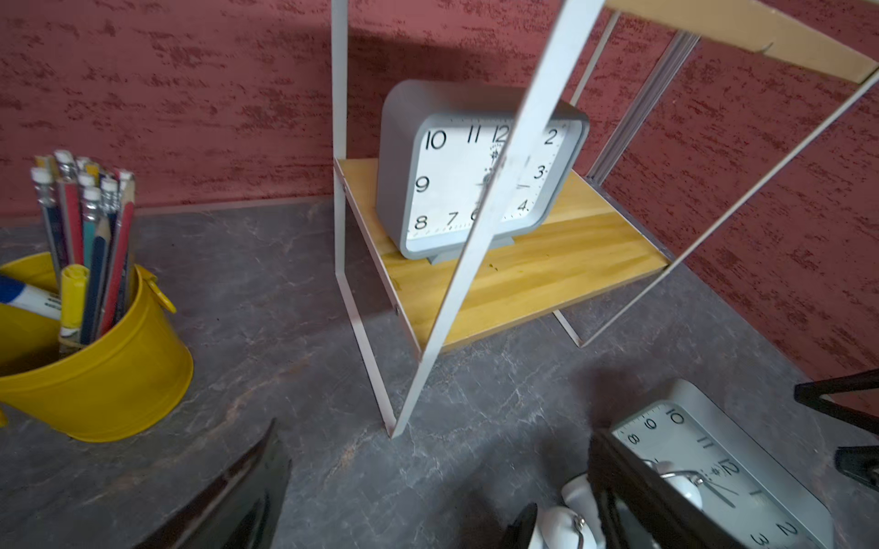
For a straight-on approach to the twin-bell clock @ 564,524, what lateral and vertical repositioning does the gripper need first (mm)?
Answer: right 85 / down 144
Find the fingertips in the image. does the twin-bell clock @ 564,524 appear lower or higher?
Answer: lower
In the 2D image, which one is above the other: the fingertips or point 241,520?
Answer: the fingertips
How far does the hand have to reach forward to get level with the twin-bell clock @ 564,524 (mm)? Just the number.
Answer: 49
